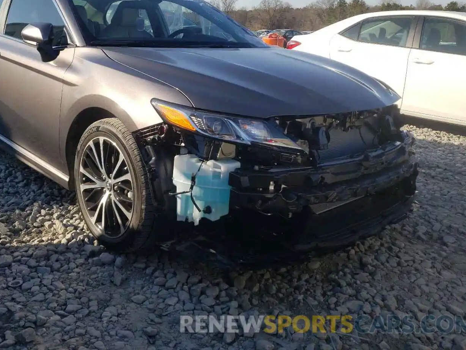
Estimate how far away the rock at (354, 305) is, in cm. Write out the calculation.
Endpoints: (343, 305), (363, 304)
Actual span ≈ 9.8 cm
Span in pixels = √((363 − 343)² + (305 − 304)²) = 20 px
Focal length ≈ 460 px
Distance from the camera = focal length × actual span ÷ span in pixels = 460 × 9.8 ÷ 20 = 225.4 cm
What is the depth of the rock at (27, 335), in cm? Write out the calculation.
Endpoints: (16, 336), (36, 336)
Actual span ≈ 8.4 cm
Span in pixels = 36 − 16 = 20 px
Distance from the camera = focal length × actual span ÷ span in pixels = 460 × 8.4 ÷ 20 = 193.2 cm
